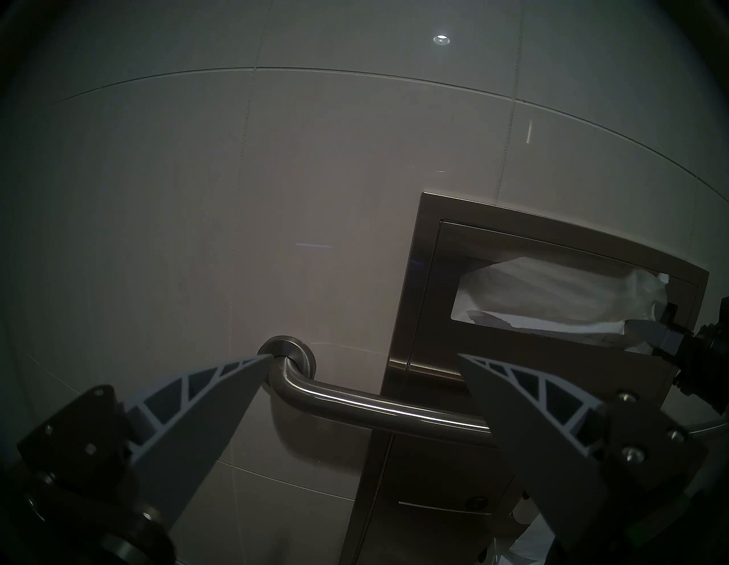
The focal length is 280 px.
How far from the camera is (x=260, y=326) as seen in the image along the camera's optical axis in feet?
1.184

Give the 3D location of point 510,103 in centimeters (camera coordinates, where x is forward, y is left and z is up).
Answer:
(26.8, -15.9, 19.5)

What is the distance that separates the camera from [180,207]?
13.26 inches

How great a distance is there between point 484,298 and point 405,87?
25.2cm

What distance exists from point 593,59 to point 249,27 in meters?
0.416

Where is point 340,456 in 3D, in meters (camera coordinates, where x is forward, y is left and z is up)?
(0.396, 0.035, -0.260)

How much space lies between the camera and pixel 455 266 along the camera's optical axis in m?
0.308

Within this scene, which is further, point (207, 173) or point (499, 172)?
point (207, 173)

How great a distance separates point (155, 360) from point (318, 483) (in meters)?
0.330

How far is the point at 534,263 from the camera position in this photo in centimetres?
29.7

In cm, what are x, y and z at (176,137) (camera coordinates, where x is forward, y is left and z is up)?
(31.7, 24.3, 18.9)

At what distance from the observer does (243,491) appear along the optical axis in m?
0.446

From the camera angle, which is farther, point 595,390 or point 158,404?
point 595,390

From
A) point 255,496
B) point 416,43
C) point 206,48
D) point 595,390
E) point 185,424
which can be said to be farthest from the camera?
point 255,496

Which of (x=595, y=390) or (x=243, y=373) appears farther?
(x=595, y=390)

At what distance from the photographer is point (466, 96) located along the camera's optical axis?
10.72 inches

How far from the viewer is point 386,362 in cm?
35.0

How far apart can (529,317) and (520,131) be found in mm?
213

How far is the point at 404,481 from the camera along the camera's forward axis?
384 mm

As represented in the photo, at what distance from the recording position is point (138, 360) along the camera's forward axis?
405 millimetres

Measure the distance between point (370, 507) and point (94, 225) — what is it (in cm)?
63.0

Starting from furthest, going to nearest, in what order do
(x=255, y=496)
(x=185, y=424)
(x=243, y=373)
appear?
(x=255, y=496)
(x=243, y=373)
(x=185, y=424)

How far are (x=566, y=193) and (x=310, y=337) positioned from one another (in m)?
0.348
